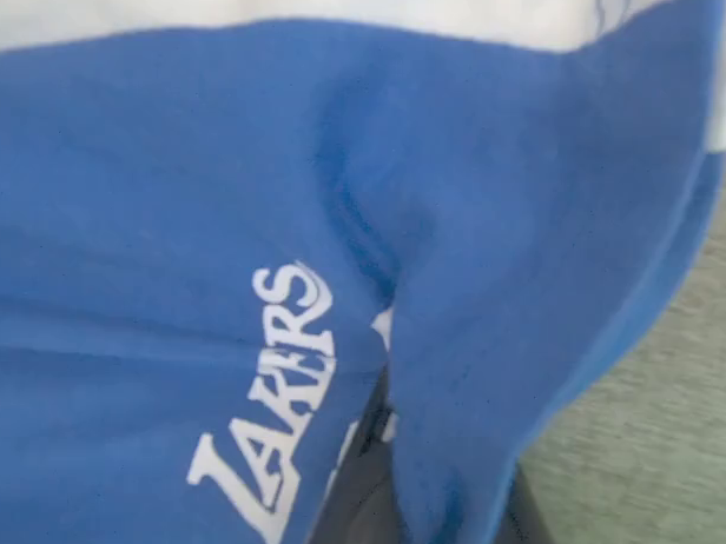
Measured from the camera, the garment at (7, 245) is 11.1 cm away.
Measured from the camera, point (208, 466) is 10.3 cm away.
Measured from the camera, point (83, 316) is 10.8 cm away.
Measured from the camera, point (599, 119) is 8.6 cm away.
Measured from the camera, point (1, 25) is 11.5 cm away.
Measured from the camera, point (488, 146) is 9.3 cm away.
